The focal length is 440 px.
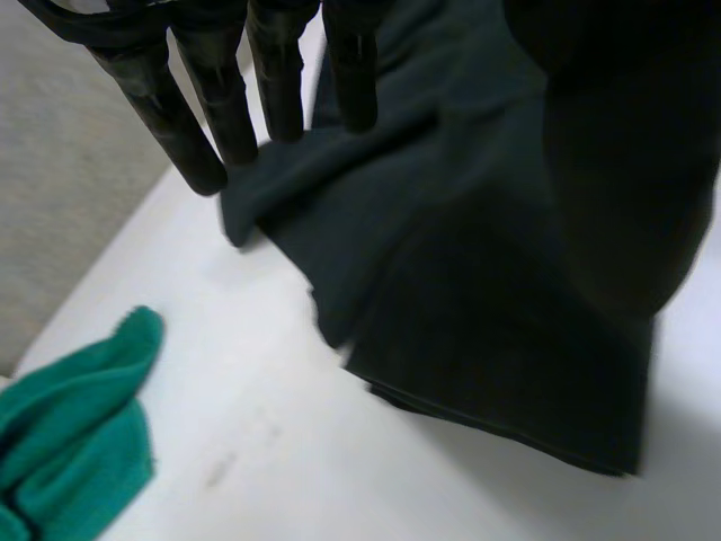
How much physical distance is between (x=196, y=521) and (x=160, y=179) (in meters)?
0.604

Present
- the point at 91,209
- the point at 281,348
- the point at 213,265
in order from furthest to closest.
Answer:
the point at 91,209
the point at 213,265
the point at 281,348

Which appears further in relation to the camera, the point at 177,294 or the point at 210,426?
the point at 177,294

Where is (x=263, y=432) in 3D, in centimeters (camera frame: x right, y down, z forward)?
(-6.5, 10.4, 29.1)

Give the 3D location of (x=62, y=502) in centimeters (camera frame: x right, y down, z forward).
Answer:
(-23.9, 18.2, 35.0)

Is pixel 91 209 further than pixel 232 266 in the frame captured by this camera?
Yes

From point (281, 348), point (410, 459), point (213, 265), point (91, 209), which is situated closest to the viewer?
point (410, 459)

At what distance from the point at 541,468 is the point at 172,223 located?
1.749 feet

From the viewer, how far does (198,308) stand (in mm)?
420

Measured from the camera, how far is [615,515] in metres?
0.167

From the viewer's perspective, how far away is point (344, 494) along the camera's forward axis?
234mm

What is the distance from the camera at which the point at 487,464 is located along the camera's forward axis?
20.1 cm

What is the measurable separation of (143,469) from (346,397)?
0.193 metres

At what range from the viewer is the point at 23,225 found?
0.655 meters

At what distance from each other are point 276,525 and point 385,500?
0.242 feet

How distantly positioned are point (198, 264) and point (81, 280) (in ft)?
1.250

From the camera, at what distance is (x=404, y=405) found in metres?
0.240

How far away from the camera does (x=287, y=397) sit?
294 mm

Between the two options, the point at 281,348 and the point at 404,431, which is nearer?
the point at 404,431

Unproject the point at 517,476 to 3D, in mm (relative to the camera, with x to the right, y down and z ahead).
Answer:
(68, 89, 192)

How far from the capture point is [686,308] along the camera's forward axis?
19.1 centimetres

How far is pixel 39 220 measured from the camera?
66.6 centimetres

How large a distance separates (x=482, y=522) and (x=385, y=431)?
67 millimetres
